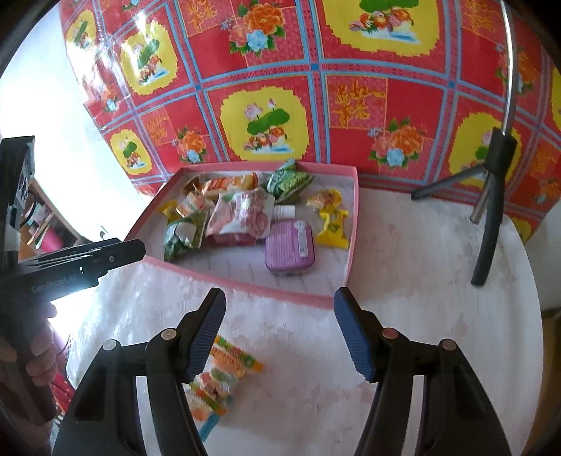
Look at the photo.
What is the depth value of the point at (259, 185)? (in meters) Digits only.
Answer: 0.284
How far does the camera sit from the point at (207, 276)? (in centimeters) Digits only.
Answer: 18.4
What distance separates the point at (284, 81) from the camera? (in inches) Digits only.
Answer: 7.5
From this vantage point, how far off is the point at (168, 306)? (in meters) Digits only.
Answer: 0.201
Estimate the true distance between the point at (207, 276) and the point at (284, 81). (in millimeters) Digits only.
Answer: 214
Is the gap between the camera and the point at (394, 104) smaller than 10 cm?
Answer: no
